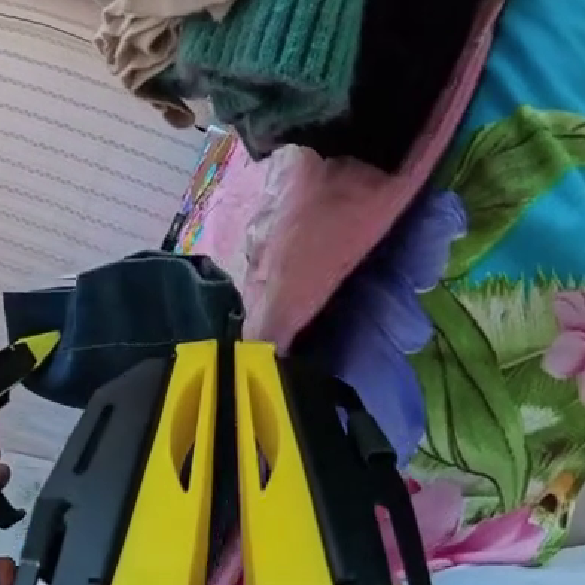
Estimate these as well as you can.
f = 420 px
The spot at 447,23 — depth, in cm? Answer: Approx. 16.7cm.
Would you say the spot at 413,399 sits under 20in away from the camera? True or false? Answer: True.
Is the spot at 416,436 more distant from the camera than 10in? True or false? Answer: False.
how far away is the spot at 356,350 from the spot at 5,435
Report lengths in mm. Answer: Approx. 2499mm.
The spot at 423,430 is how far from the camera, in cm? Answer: Approx. 17.7cm.
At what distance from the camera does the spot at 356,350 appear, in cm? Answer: Approx. 20.3cm.
